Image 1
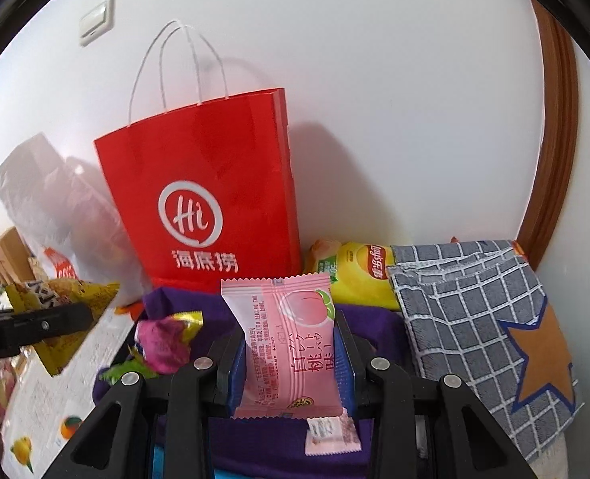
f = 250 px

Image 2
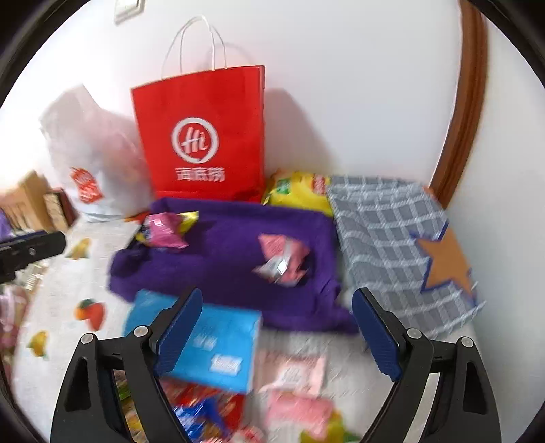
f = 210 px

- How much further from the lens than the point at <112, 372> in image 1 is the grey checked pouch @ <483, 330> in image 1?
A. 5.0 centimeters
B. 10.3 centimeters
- A
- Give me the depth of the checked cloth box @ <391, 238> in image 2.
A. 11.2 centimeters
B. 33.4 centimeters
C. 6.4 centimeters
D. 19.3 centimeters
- B
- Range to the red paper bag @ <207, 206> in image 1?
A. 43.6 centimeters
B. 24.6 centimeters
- B
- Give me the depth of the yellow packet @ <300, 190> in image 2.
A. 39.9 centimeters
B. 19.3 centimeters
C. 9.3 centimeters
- A
